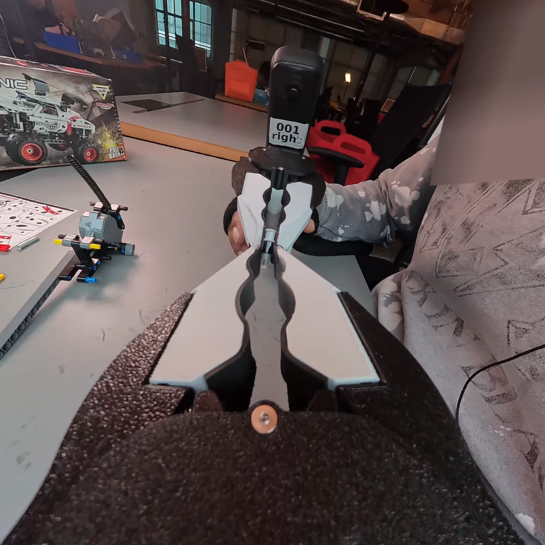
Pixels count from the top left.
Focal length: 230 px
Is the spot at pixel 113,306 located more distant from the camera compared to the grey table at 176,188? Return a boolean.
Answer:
false
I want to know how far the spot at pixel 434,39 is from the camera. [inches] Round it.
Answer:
169 in
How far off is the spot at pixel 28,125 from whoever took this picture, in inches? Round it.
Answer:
15 in
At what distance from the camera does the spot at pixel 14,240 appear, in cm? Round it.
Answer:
27 cm
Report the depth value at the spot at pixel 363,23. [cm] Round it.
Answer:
424 cm
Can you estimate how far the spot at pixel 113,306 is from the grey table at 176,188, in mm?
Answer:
310 mm
